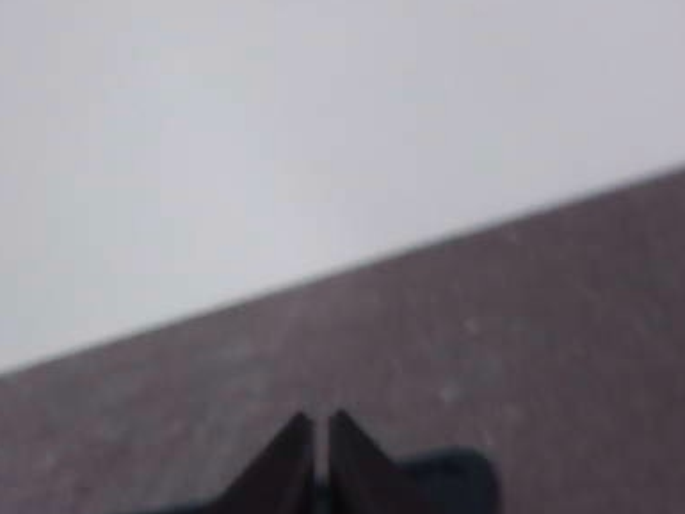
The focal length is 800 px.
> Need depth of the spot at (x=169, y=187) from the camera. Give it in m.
0.775 meters
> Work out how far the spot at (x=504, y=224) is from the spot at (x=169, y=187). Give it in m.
0.320 meters
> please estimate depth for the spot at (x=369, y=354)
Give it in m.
0.600 meters
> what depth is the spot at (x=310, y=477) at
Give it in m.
0.104 meters
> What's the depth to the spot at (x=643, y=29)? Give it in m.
0.672 meters
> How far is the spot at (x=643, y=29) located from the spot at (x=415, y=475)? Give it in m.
0.438 meters
